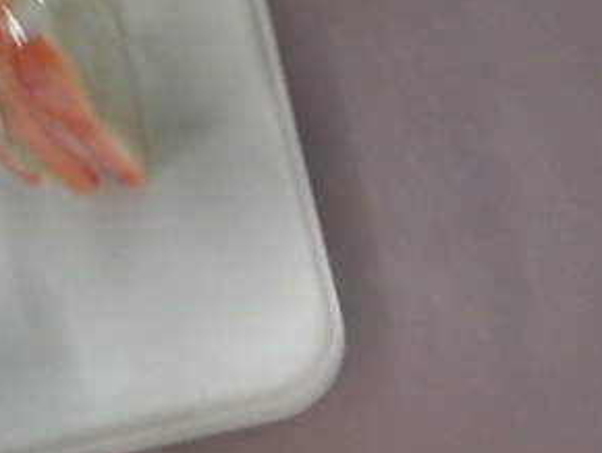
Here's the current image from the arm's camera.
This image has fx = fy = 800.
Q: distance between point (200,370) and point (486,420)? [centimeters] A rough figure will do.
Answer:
Approximately 12 centimeters
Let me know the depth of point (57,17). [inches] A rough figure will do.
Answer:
Approximately 9 inches
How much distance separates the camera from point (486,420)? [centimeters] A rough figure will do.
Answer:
Approximately 33 centimeters
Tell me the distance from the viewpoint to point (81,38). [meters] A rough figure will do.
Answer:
Approximately 0.24 meters
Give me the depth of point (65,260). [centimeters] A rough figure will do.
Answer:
Approximately 31 centimeters
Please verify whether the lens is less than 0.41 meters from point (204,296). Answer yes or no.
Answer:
Yes
